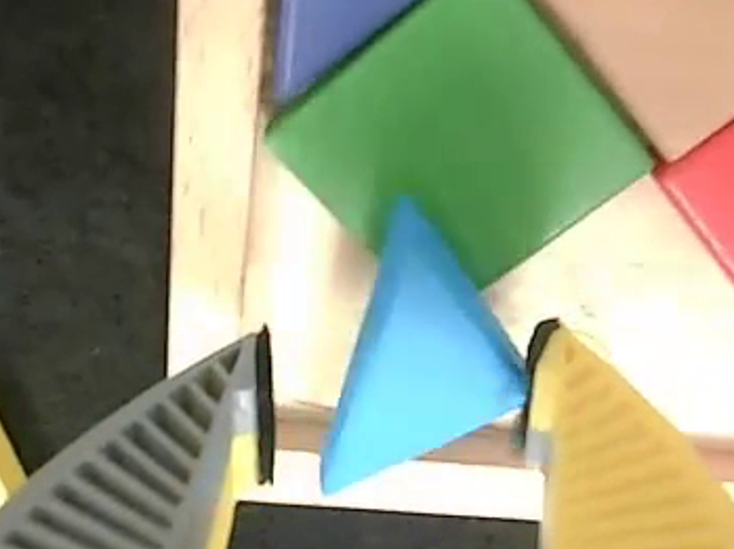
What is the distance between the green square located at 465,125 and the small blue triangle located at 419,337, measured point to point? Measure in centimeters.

2.7 cm.

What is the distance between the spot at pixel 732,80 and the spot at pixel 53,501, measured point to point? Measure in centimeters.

9.3 cm.

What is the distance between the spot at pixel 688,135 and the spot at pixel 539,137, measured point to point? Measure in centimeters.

2.1 cm.

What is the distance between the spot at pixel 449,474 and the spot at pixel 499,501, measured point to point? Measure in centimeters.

0.9 cm.

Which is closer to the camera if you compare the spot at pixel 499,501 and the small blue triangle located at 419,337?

The small blue triangle located at 419,337.

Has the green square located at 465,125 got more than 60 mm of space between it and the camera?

Yep.

